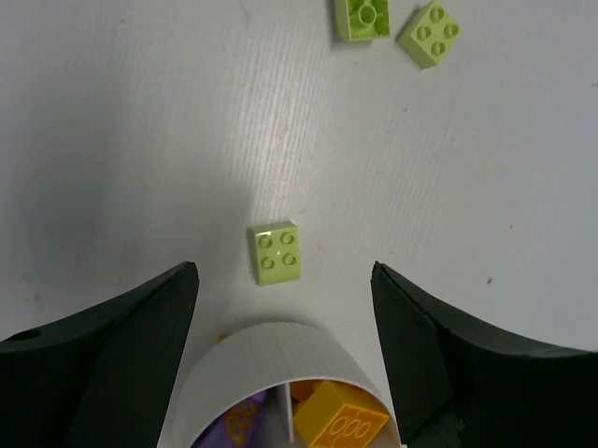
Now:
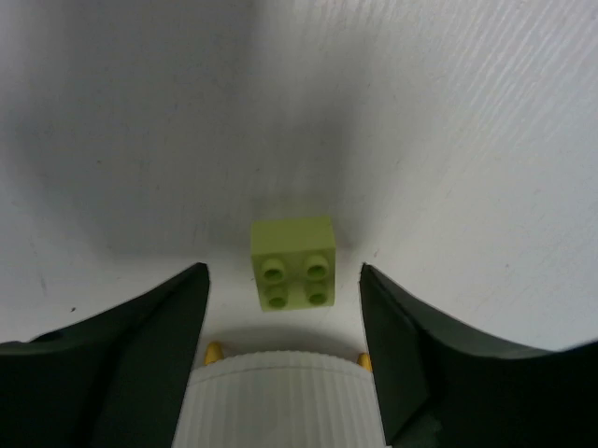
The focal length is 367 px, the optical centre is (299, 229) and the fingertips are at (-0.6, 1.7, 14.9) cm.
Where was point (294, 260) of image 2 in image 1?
[276, 229]
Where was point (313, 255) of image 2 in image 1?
[286, 226]
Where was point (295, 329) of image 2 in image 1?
[280, 305]
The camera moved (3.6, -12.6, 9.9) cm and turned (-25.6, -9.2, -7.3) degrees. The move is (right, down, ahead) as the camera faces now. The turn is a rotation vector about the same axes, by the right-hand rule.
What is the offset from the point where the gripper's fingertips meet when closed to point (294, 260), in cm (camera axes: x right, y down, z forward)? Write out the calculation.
In image 1: (276, 229)
Lens distortion: small
Corrected for the turn = (276, 229) rotated by (25.6, 9.2, 7.3) degrees = (348, 54)
Disparity in y = 54 - 260 = -206 px
Pixels from centre = 54 - 229 = -175 px
Depth = (focal length · move down - pixels from centre · move ahead) / disparity = (367 · (-12.6) - (-175) · 9.9) / (-206) = (-4624.2 - (-1732.5)) / (-206) = -2891.7 / (-206) = 14.0 cm
Right of the camera = (x - centre x) · depth / focal length = (294 - 299) · 14.0 / 367 = -0.2 cm
Down from the camera = (y - centre y) · depth / focal length = (260 - 229) · 14.0 / 367 = 1.2 cm
Offset = (right, down, depth) - fingertips = (-0.2, 1.2, 14.0) - (-0.6, 1.7, 14.9) = (0.4, -0.5, -0.9) cm
Is that point where the fingertips would close? maybe
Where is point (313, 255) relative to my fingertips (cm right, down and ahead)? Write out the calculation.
In image 1: (286, 226)
Lens distortion: small
Corrected for the turn = (286, 226) rotated by (25.6, 9.2, 7.3) degrees = (360, 51)
Disparity in y = 51 - 255 = -204 px
Pixels from centre = 51 - 229 = -178 px
Depth = (focal length · move down - pixels from centre · move ahead) / disparity = (367 · (-12.6) - (-178) · 9.9) / (-204) = (-4624.2 - (-1762.2)) / (-204) = -2862 / (-204) = 14.0 cm
Right of the camera = (x - centre x) · depth / focal length = (313 - 299) · 14.0 / 367 = 0.5 cm
Down from the camera = (y - centre y) · depth / focal length = (255 - 229) · 14.0 / 367 = 1.0 cm
Offset = (right, down, depth) - fingertips = (0.5, 1.0, 14.0) - (-0.6, 1.7, 14.9) = (1.1, -0.7, -0.9) cm
Is that point where the fingertips would close? maybe
